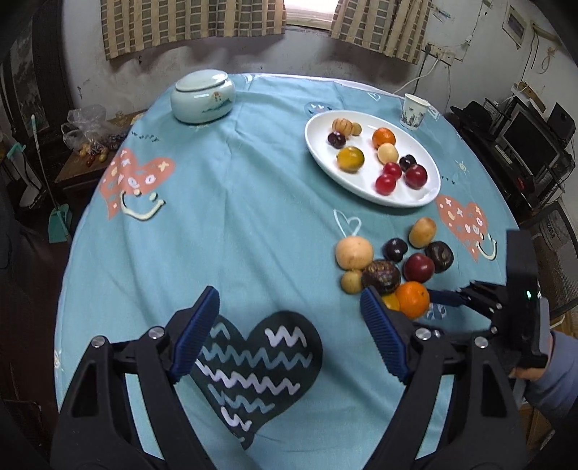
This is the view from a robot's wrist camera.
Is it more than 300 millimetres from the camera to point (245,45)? yes
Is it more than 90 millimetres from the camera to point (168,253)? yes
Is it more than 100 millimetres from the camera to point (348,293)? yes
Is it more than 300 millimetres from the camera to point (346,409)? no
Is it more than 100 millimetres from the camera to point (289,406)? yes
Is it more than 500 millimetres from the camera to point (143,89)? yes
